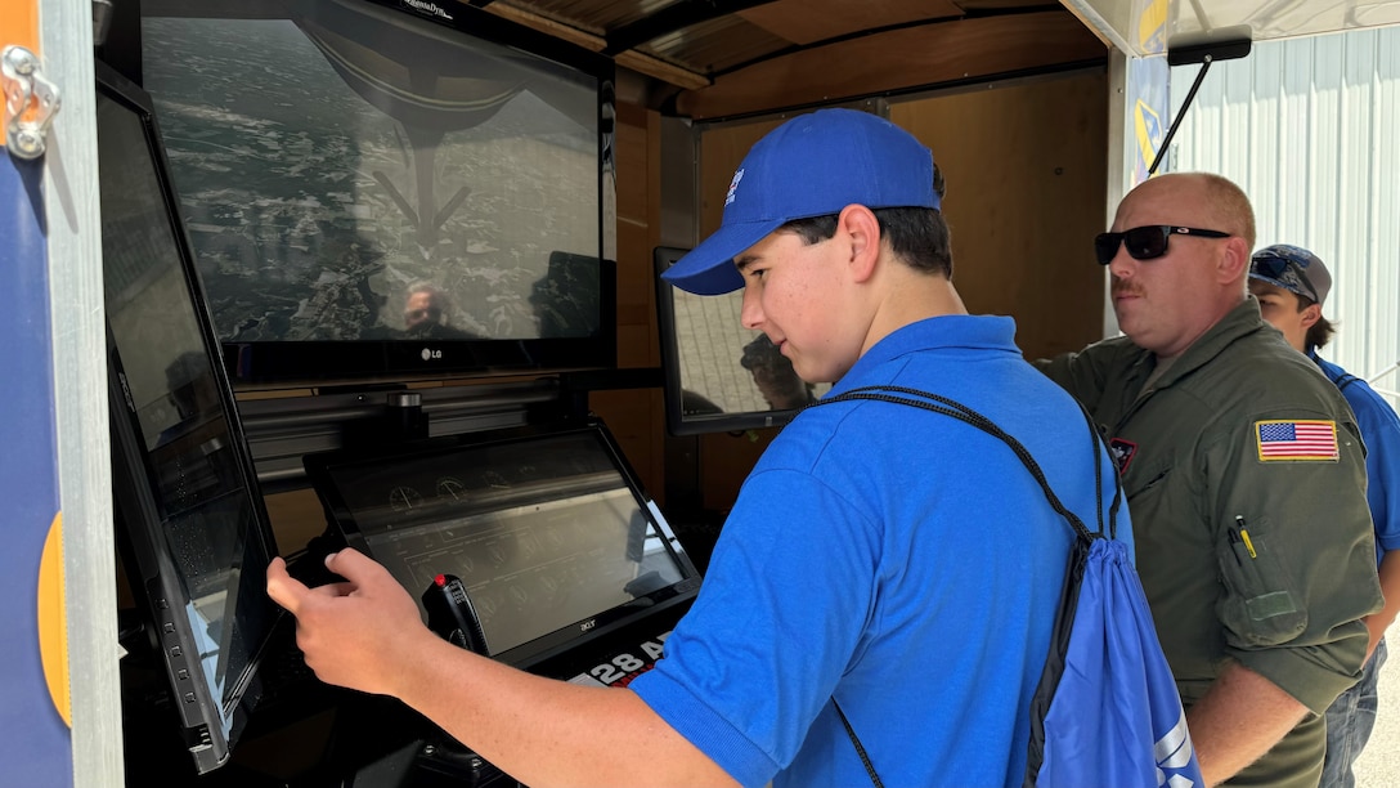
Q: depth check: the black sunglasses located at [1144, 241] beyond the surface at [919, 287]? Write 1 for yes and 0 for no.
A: 1
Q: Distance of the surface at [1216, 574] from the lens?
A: 1.4 m.
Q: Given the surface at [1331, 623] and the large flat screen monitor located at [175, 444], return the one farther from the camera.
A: The surface at [1331, 623].
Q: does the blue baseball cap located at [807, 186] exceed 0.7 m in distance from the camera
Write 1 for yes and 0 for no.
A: 1
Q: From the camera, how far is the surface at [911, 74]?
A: 2.2 m.
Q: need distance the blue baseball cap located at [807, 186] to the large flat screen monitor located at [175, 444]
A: 0.5 m.
